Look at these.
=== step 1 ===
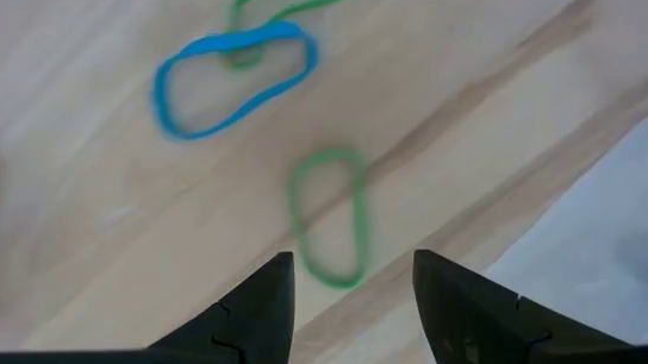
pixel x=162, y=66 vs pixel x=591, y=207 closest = pixel x=162, y=66
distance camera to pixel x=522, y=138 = 175 millimeters
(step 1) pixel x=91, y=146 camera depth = 170 millimeters
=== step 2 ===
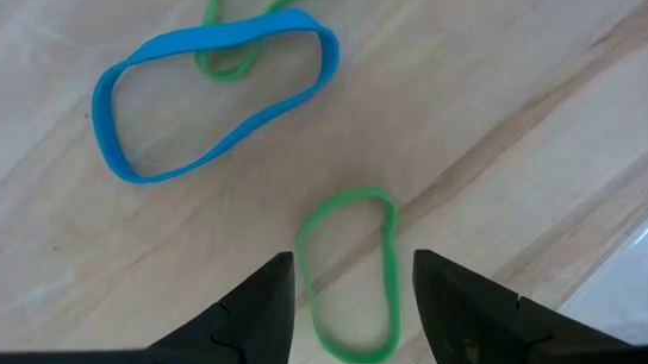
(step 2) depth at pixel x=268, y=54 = 110 millimeters
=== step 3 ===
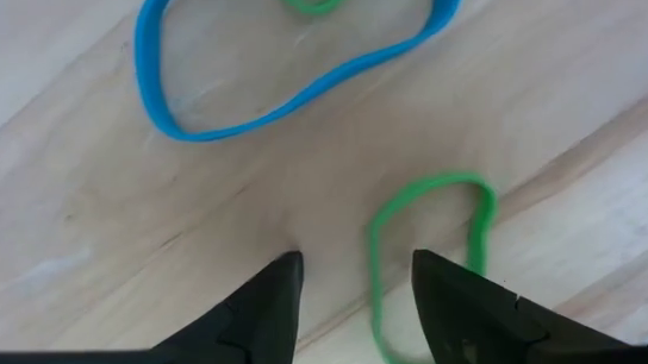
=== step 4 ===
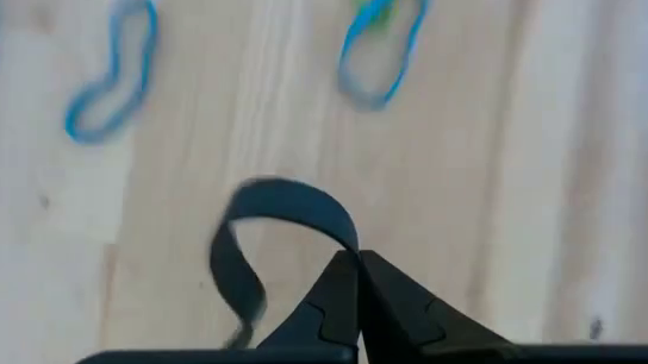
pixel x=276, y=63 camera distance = 196 millimeters
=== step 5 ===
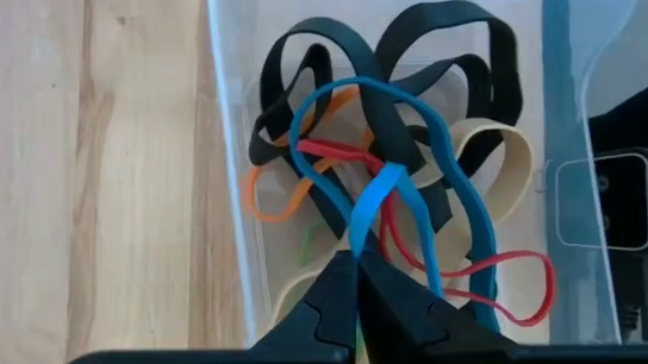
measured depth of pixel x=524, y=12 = 213 millimeters
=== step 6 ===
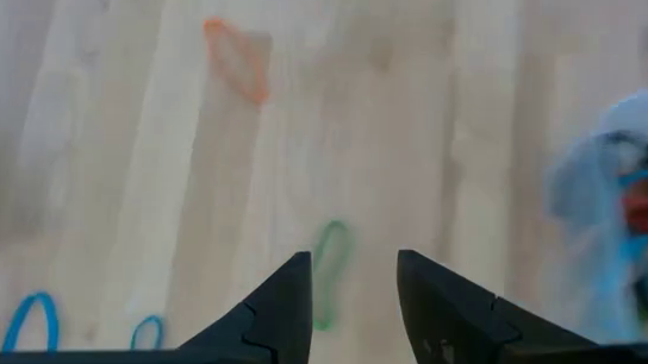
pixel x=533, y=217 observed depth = 277 millimeters
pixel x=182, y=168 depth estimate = 291 millimeters
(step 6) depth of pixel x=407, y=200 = 281 millimeters
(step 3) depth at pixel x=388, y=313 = 109 millimeters
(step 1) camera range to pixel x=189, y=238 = 185 millimeters
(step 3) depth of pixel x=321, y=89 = 85 millimeters
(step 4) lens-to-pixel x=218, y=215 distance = 190 millimeters
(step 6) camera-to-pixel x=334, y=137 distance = 293 millimeters
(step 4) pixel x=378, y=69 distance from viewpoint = 203 millimeters
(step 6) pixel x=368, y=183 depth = 285 millimeters
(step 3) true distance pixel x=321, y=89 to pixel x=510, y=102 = 44 millimeters
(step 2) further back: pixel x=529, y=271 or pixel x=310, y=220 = pixel x=529, y=271
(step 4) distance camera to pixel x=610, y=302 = 219 millimeters
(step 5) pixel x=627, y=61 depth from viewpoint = 228 millimeters
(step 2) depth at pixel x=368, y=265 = 135 millimeters
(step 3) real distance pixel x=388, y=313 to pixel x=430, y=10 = 78 millimeters
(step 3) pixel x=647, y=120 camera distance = 95 millimeters
